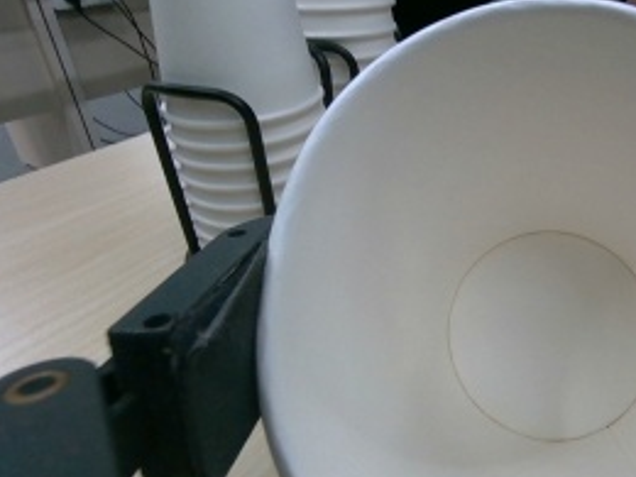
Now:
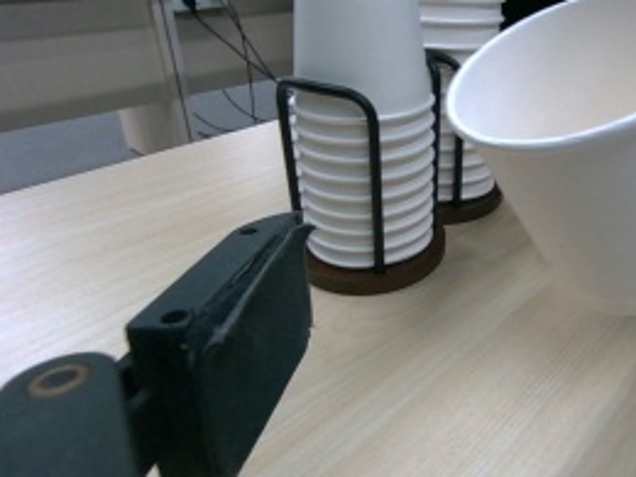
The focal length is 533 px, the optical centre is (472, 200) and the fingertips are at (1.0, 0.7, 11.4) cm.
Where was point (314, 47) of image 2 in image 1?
[176, 48]
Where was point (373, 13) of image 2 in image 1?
[238, 5]
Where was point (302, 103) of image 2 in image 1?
[173, 110]
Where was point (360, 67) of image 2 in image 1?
[231, 65]
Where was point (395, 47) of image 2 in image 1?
[269, 41]
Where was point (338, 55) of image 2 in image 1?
[204, 54]
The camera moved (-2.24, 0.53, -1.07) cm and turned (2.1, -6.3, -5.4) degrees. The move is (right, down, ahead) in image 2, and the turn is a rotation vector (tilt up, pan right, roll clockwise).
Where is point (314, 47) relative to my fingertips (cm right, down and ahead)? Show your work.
Same point in image 1: (176, 48)
Lens distortion: small
With the camera's turn undone = (176, 48) rotated by (-2.1, 6.3, 5.4) degrees = (264, 53)
Parallax in x = 264 - 314 = -50 px
Pixels from centre = 264 - 472 = -208 px
Depth = (focal length * move right - pixels from centre * move ahead) / parallax = (533 * (-2.24) - (-208) * (-1.07)) / (-50) = (-1193.92 - 222.56) / (-50) = -1416.48 / (-50) = 28.3 cm
Right of the camera = (x - centre x) * depth / focal length = (314 - 472) * 28.3 / 533 = -8.4 cm
Down from the camera = (y - centre y) * depth / focal length = (47 - 200) * 28.3 / 533 = -8.1 cm
From the fingertips = (right, down, depth) - fingertips = (-8.4, -8.1, 28.3) - (1.0, 0.7, 11.4) = (-9.4, -8.8, 16.9) cm
Between the fingers? no
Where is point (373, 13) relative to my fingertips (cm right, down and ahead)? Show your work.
Same point in image 1: (238, 5)
Lens distortion: small
With the camera's turn undone = (238, 5) rotated by (-2.1, 6.3, 5.4) degrees = (325, 17)
Parallax in x = 325 - 373 = -48 px
Pixels from centre = 325 - 472 = -147 px
Depth = (focal length * move right - pixels from centre * move ahead) / parallax = (533 * (-2.24) - (-147) * (-1.07)) / (-48) = (-1193.92 - 157.29) / (-48) = -1351.21 / (-48) = 28.2 cm
Right of the camera = (x - centre x) * depth / focal length = (373 - 472) * 28.2 / 533 = -5.2 cm
Down from the camera = (y - centre y) * depth / focal length = (13 - 200) * 28.2 / 533 = -9.9 cm
From the fingertips = (right, down, depth) - fingertips = (-5.2, -9.9, 28.2) - (1.0, 0.7, 11.4) = (-6.2, -10.6, 16.8) cm
Between the fingers? no
